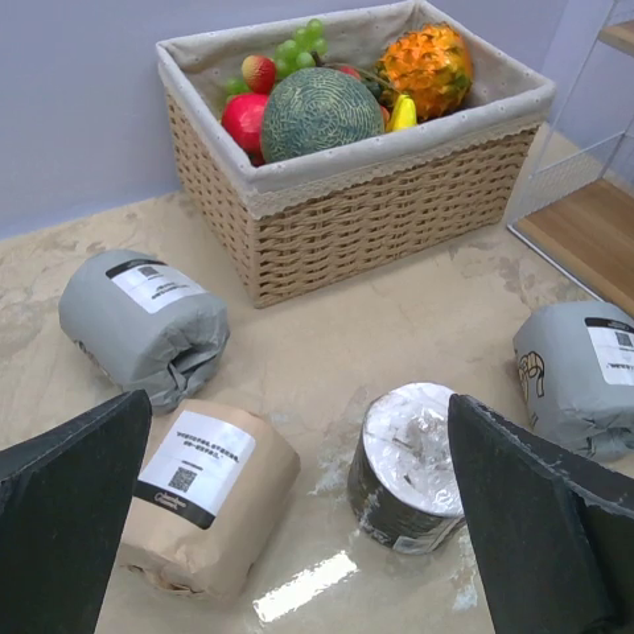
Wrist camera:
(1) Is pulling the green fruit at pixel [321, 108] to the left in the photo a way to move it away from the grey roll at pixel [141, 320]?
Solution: no
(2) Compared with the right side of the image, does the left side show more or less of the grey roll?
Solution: more
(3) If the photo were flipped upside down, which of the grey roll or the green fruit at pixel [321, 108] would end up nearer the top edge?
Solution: the grey roll
